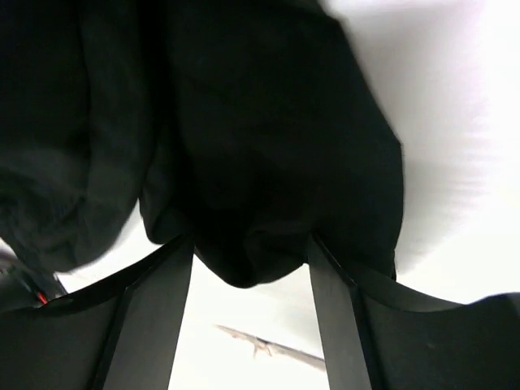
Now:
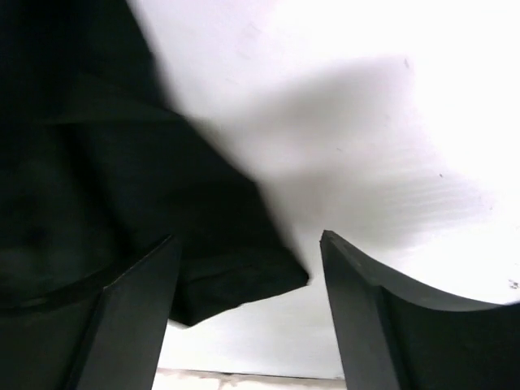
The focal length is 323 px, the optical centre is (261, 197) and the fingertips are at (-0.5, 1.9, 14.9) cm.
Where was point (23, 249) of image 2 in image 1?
[66, 151]
